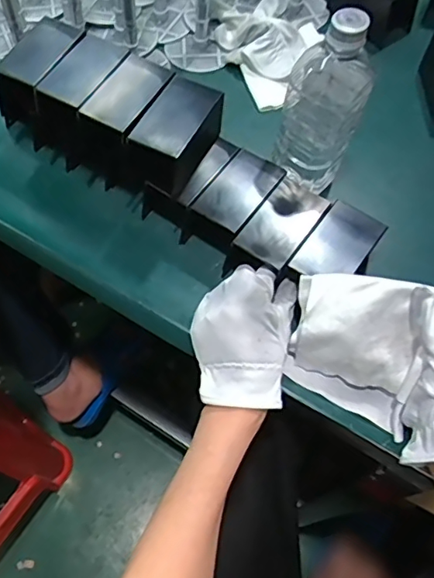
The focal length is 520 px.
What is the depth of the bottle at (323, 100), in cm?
49.9
